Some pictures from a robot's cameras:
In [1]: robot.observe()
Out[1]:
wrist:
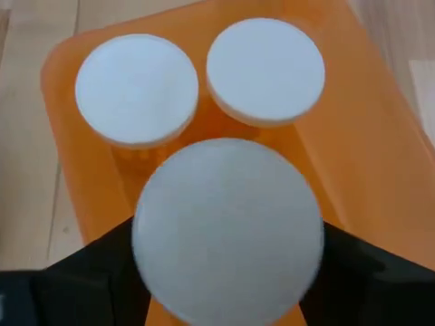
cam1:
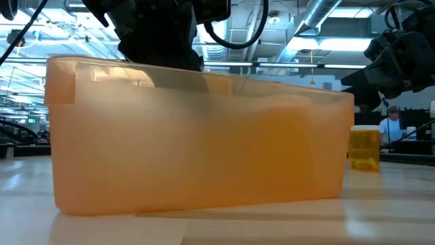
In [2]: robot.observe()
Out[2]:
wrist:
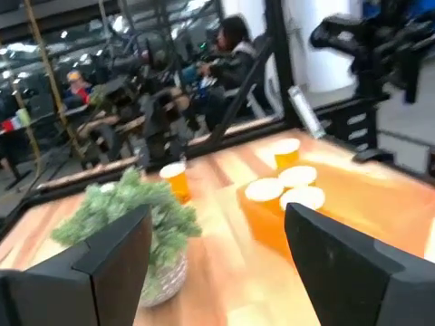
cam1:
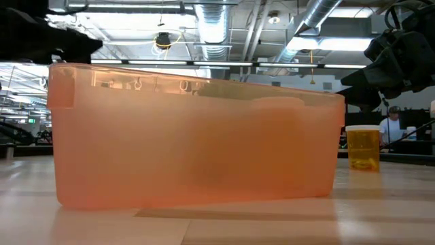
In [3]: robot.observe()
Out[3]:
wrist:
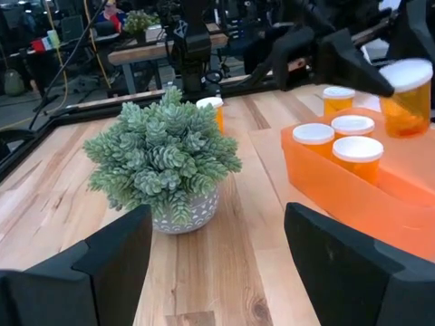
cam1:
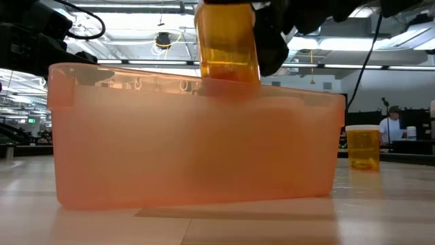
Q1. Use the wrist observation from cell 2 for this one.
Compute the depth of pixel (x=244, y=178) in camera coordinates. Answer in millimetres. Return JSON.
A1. {"result_mm": 588}

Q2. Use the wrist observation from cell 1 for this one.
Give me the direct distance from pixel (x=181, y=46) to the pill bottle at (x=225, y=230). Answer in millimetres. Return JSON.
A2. {"result_mm": 153}

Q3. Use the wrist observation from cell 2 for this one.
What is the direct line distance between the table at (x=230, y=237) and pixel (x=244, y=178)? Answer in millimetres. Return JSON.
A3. {"result_mm": 190}

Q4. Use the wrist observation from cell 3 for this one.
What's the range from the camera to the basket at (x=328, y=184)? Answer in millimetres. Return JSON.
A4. {"result_mm": 310}

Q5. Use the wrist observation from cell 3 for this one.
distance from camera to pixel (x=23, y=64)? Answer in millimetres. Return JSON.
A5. {"result_mm": 3392}

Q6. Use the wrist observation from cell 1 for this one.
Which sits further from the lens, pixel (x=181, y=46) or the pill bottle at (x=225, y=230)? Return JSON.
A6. {"result": "pixel (x=181, y=46)"}

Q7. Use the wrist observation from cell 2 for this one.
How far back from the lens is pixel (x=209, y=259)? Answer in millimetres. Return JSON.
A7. {"result_mm": 383}

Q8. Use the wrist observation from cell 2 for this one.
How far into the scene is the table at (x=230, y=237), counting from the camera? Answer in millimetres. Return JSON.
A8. {"result_mm": 417}

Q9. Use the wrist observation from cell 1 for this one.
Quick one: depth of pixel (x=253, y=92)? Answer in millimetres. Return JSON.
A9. {"result_mm": 113}

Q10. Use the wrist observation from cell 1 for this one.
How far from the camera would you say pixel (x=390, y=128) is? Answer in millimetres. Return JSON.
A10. {"result_mm": 193}

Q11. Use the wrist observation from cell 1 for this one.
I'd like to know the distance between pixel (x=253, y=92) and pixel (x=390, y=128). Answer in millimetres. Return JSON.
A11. {"result_mm": 124}

